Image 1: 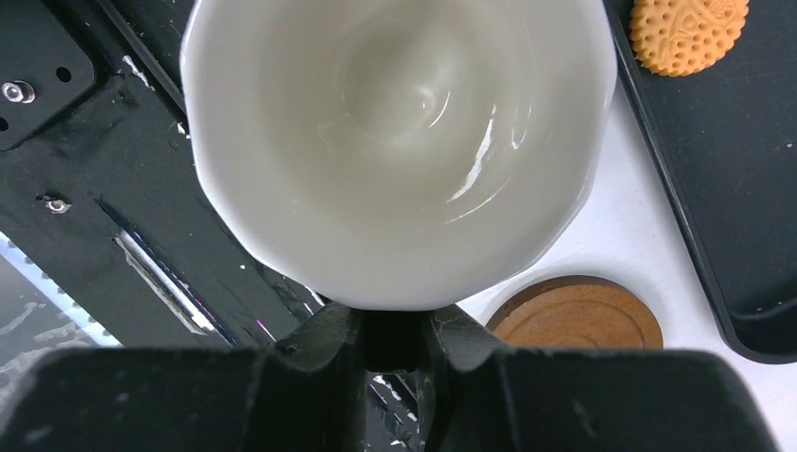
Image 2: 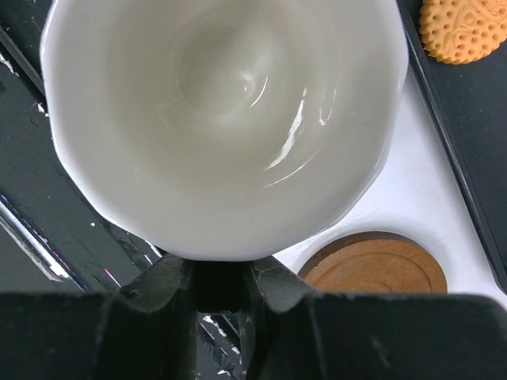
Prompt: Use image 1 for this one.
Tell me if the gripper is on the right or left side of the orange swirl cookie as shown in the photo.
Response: left

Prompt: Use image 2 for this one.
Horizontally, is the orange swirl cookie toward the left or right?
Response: right

